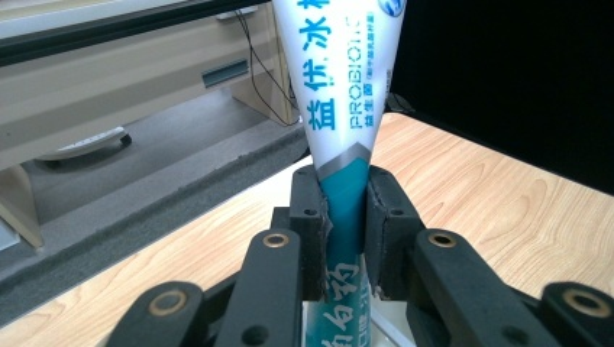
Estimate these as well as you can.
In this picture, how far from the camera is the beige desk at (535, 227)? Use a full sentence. The beige desk at (535, 227) appears at a camera distance of 31.9 cm.
